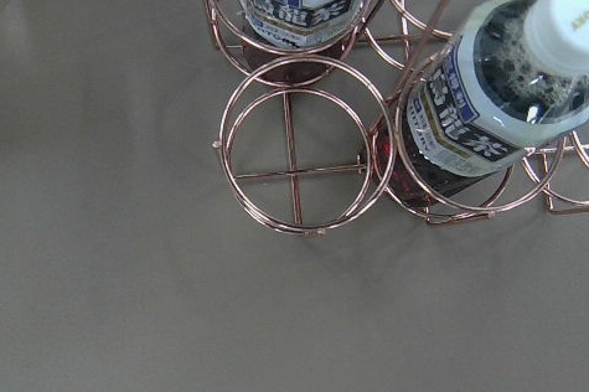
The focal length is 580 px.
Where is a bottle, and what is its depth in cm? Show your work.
Pixel: (516, 80)
Edge pixels: (476, 7), (551, 140)
Span in the image = √((551 − 476)² + (140 − 7)²) = 153 px
Real span ≈ 6.0 cm
Depth = focal length × real span ÷ span in the image = 580 × 6.0 ÷ 153 = 22.7 cm
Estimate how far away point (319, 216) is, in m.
0.396
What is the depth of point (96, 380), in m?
0.380
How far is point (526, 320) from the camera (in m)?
0.397
